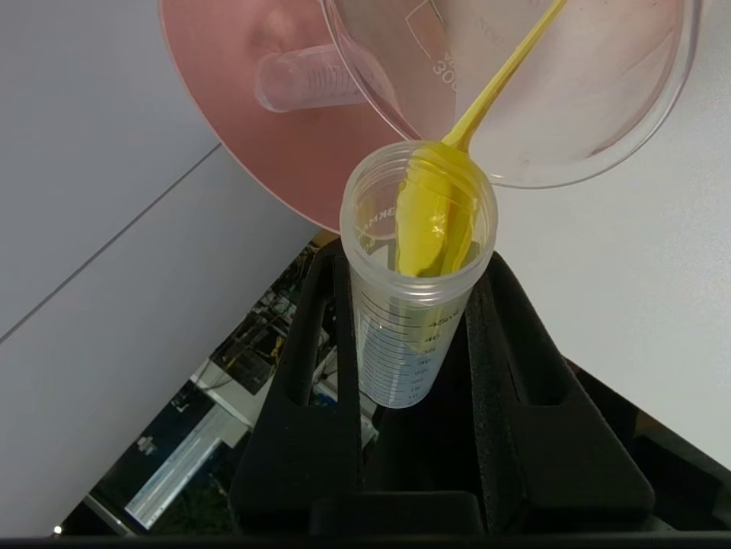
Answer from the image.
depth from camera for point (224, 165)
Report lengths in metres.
That's 0.463 metres.
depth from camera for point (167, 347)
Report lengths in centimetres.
I'd estimate 57.9 centimetres.
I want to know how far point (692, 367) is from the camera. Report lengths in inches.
The depth is 12.0 inches.
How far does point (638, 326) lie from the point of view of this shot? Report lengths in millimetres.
Roughly 307 millimetres.
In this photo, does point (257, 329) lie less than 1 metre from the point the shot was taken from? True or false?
false
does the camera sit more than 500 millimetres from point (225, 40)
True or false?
false
